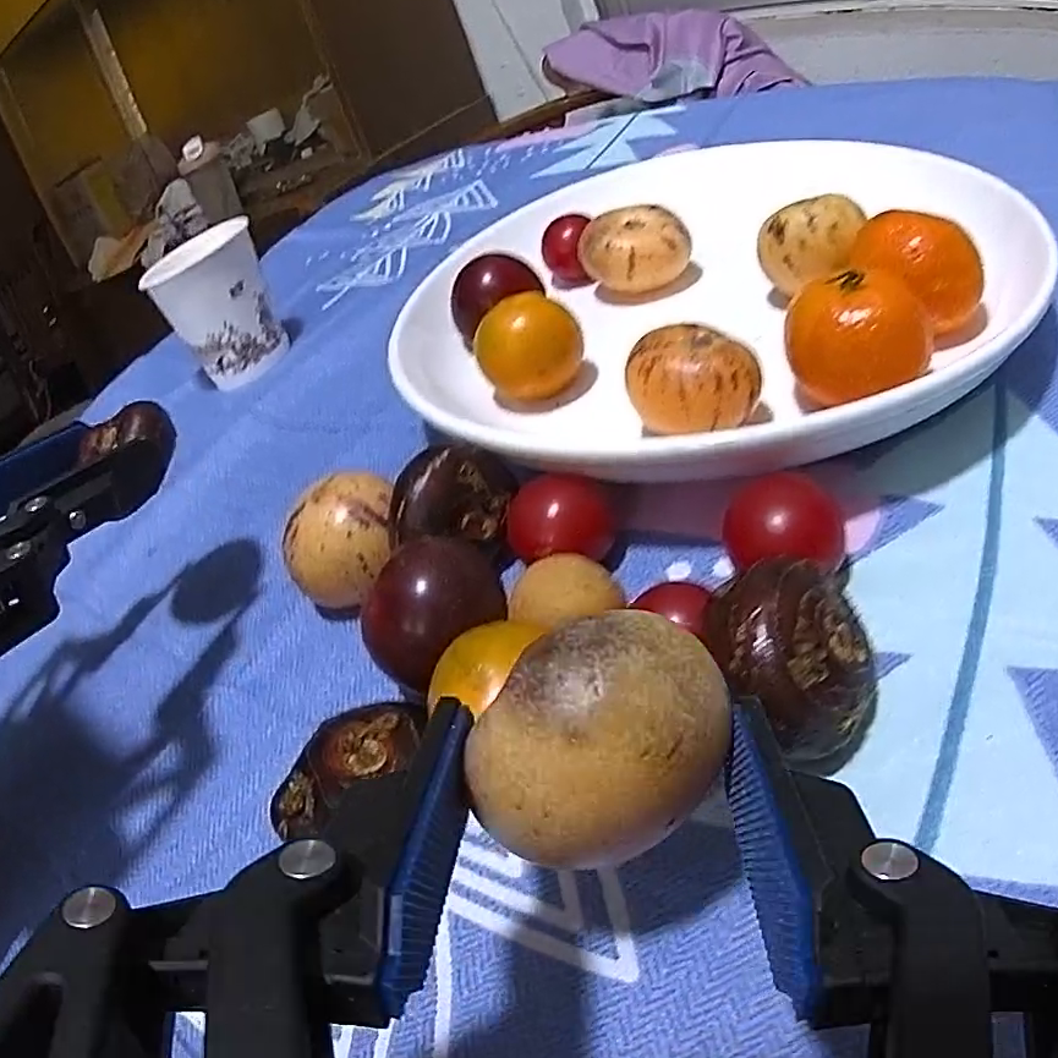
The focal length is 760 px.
Input: which of the white oval plate and the tan round fruit located at <607, 733> does the camera see from farther away
Output: white oval plate
